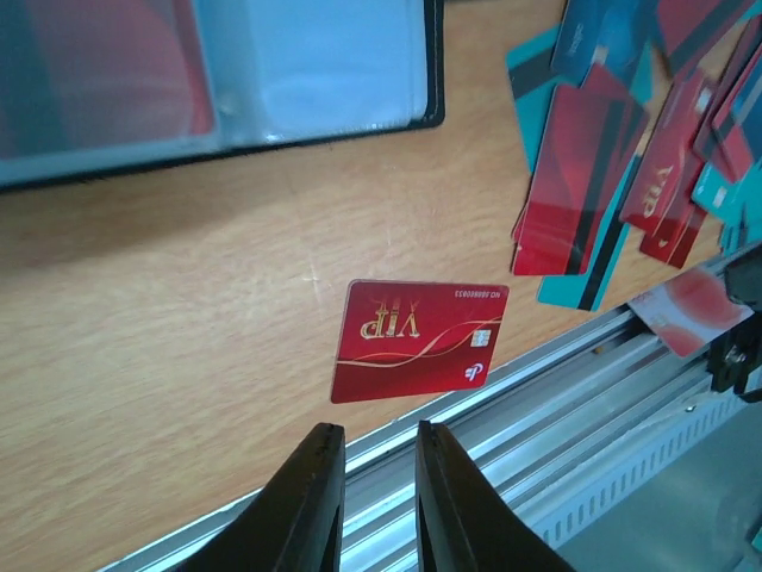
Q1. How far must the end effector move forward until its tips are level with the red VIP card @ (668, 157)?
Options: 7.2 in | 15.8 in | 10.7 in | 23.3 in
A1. 7.2 in

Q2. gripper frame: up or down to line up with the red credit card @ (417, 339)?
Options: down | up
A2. down

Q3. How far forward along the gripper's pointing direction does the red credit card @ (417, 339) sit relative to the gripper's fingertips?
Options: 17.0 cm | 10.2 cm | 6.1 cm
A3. 10.2 cm

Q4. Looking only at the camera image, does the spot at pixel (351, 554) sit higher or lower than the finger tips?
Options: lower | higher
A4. lower

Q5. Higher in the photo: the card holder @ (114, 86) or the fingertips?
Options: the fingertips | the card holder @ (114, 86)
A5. the card holder @ (114, 86)

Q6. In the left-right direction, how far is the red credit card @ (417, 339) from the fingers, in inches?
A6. right by 0.6 in

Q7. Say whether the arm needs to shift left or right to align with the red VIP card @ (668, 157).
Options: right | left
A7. right

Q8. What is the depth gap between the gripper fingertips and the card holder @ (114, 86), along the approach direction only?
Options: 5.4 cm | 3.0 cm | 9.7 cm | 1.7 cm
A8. 5.4 cm

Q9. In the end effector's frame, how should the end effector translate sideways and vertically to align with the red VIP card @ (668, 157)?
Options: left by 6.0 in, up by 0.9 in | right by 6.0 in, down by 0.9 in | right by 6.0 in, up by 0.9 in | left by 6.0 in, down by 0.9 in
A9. right by 6.0 in, up by 0.9 in

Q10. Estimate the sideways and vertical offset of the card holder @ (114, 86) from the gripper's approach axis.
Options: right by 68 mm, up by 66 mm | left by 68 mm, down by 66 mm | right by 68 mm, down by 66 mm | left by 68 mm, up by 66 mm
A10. left by 68 mm, up by 66 mm

